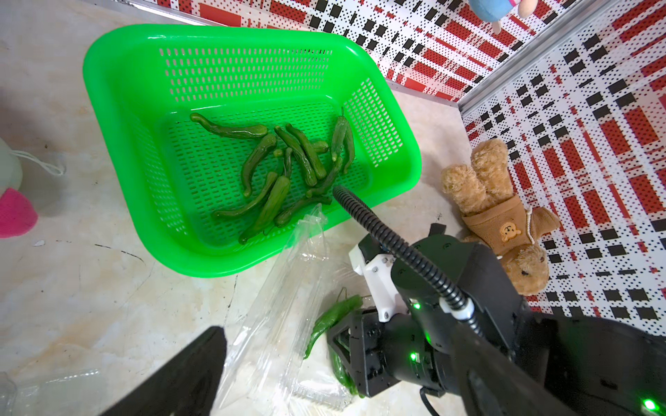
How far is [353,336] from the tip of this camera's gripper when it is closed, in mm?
170

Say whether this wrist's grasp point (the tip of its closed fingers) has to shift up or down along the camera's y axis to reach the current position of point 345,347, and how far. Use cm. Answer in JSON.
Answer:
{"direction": "down", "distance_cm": 11.3}

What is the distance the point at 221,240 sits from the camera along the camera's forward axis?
0.304 m

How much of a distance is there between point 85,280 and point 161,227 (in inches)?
4.74

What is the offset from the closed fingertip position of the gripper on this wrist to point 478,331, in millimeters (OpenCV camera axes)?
(80, 16, 37)

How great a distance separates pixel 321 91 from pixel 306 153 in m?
0.148

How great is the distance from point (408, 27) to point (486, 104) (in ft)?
1.158

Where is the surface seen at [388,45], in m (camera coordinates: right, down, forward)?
(0.122, -0.353, 0.549)

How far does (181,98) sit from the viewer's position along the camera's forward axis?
1.045 ft

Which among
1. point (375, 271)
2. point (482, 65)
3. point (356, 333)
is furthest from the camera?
point (482, 65)

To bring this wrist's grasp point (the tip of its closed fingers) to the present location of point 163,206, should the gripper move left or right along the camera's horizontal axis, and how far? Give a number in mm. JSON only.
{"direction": "left", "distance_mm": 174}

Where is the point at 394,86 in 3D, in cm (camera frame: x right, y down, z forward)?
(15.4, -29.3, 61.6)

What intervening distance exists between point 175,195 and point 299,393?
10.96 inches

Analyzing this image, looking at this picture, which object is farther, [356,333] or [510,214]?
[510,214]

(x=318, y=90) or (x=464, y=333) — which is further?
(x=318, y=90)

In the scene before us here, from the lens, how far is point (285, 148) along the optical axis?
14.35 inches

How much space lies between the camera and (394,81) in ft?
2.077

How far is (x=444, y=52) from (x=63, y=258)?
0.761m

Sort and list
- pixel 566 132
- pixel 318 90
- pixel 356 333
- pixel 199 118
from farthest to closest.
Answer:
pixel 566 132 > pixel 318 90 > pixel 199 118 > pixel 356 333

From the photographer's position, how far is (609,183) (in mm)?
482

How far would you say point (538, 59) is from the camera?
58.4 cm

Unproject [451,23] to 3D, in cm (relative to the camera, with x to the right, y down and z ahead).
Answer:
(25.3, -37.8, 51.7)

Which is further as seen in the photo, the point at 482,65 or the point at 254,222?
the point at 482,65

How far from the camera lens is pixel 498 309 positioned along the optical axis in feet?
0.434

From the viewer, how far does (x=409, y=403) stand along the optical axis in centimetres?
34.9

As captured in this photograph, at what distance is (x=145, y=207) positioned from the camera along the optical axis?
20.2 centimetres

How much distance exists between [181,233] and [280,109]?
249mm
